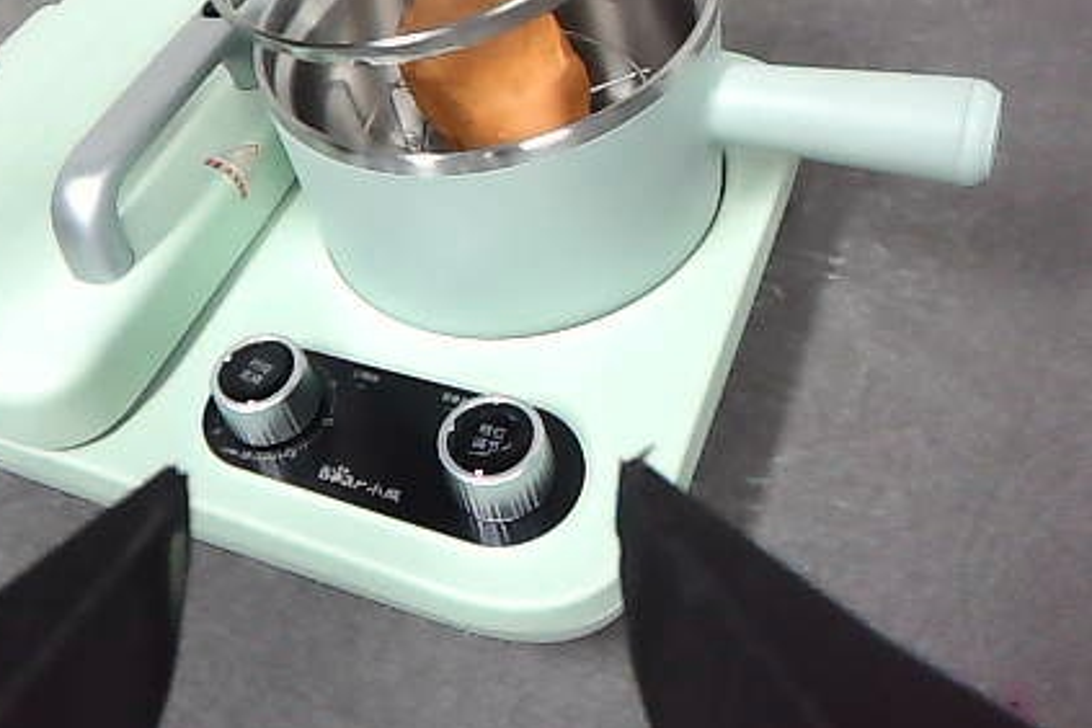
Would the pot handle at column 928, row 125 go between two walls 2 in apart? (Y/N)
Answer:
Y
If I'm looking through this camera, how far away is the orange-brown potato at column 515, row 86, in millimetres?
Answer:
372 mm
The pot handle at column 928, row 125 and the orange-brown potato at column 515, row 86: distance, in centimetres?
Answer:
12.1 cm
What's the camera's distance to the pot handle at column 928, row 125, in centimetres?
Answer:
33.7 cm
